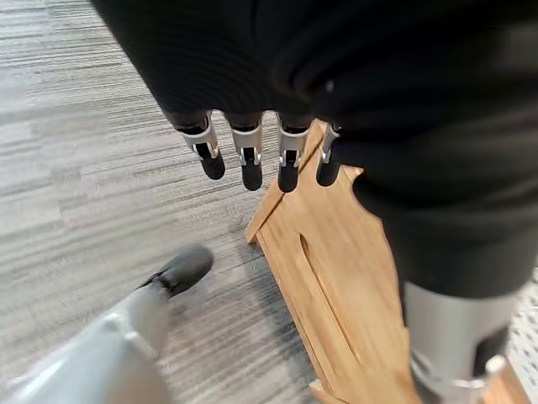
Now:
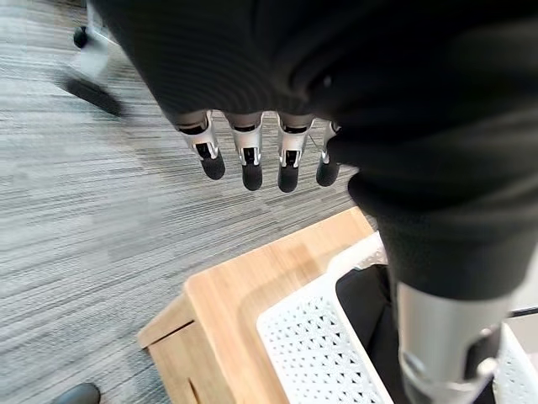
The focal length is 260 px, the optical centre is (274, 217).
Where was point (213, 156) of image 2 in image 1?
on the gripper
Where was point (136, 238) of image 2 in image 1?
hidden
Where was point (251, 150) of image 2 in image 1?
on the gripper
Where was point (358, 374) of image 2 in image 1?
out of view
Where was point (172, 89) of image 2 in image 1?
on the gripper
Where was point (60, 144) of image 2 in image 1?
hidden
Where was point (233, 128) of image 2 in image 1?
on the gripper
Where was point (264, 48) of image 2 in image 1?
on the gripper
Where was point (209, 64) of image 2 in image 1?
on the gripper
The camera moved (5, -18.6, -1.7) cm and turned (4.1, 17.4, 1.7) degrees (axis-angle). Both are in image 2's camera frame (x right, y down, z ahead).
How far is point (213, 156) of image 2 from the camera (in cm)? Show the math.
Same point in image 1: it moves with the camera, so can't triangulate
Estimated depth: about 16.1 cm
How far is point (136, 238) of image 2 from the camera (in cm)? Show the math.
Same point in image 1: hidden, so can't triangulate
Estimated depth: about 68.7 cm
